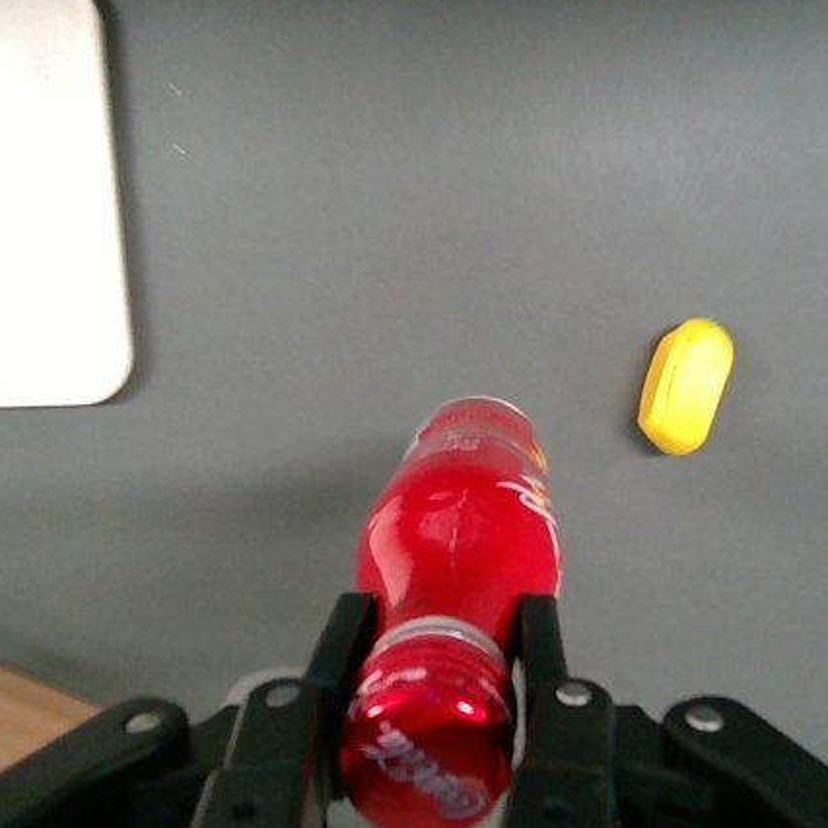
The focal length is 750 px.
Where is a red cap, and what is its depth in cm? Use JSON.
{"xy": [428, 727], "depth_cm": 11.3}
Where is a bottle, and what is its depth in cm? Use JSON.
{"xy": [459, 535], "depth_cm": 15.7}
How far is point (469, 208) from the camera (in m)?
0.470
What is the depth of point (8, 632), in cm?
51.0
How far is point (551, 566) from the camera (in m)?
0.169
